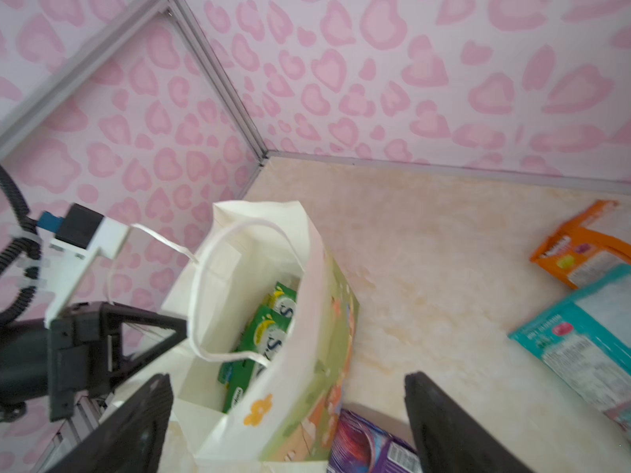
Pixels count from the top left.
Poking the teal packet at column 599, row 337 so it moves toward the image's vertical centre line: left or right side? -> Right.
If the purple packet at column 368, row 450 were packed so it is in the same image column as the teal packet at column 599, row 337, would that mean pushing it right? -> Yes.
To move the purple packet at column 368, row 450 onto the spot of the green snack at column 265, row 330 by the shortest path, which way does it go in the image, right or left? -> Left.
